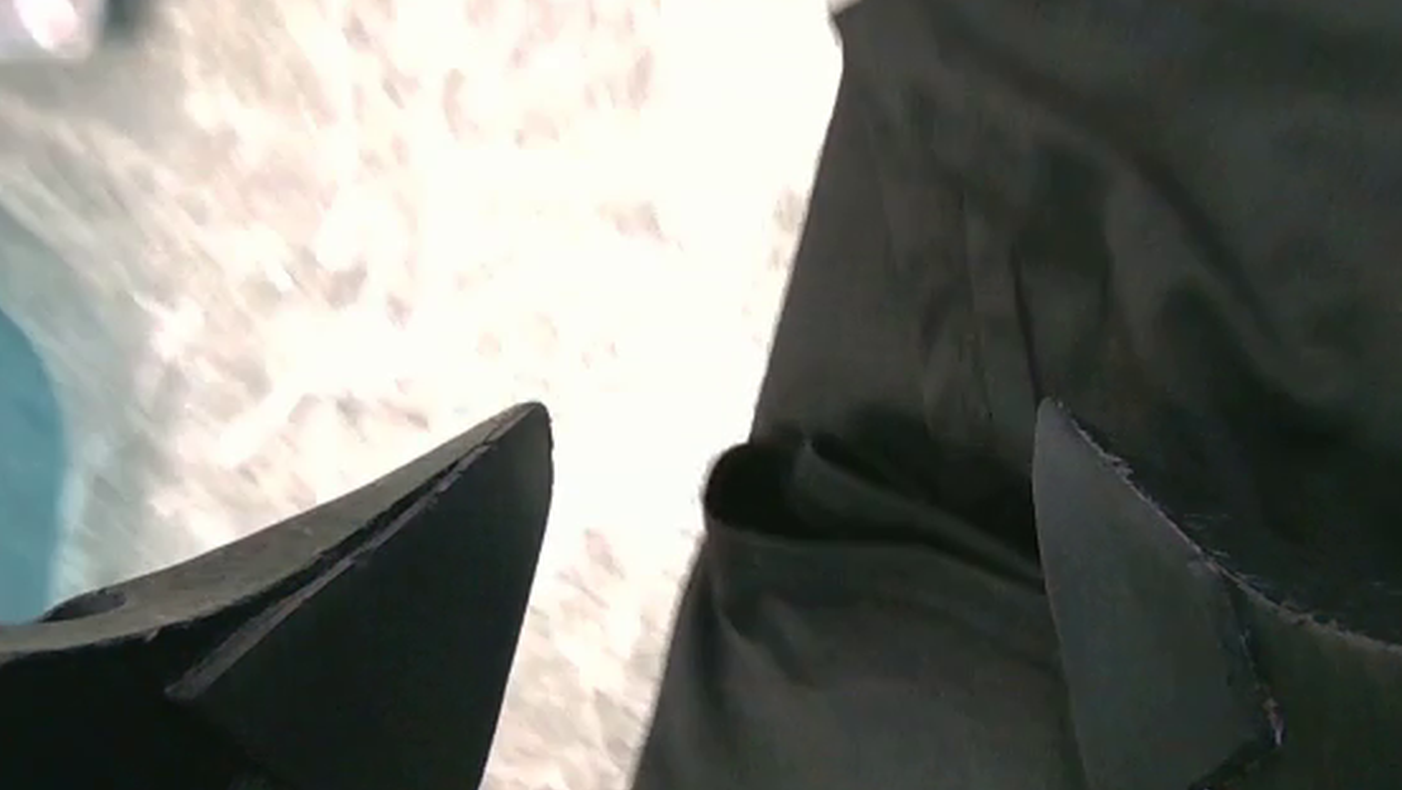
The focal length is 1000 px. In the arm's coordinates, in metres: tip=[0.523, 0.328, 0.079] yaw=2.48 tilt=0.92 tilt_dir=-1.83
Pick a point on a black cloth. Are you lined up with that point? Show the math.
Black cloth: pixel (1221, 140)
Where the gripper would land, going straight down: (929, 384)
Offset right in the image ≈ 0.055 m
Offset up in the image ≈ 0.045 m
Image right, in the arm's axes = (cos(yaw), sin(yaw)) = (cos(2.48), sin(2.48)) = (-0.789, 0.614)
Image up, in the arm's axes = (-sin(yaw), cos(yaw)) = (-0.614, -0.789)
Move = offset right × image right + offset up × image up = 0.055 × (-0.789, 0.614) + 0.045 × (-0.614, -0.789) = (-0.071, -0.002) m
Target = tip + move = (0.523, 0.328) + (-0.071, -0.002) = (0.452, 0.326) m
Length of the move = √((-0.071)² + (-0.002)²) = 0.071 m
Lined up (within 0.02 m)? 0.071 ≥ 0.02, so no
